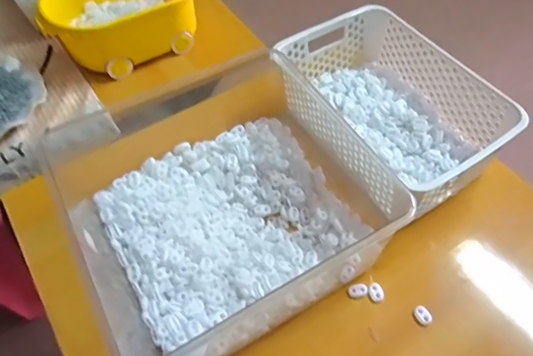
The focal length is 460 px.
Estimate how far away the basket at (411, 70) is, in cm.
63.5
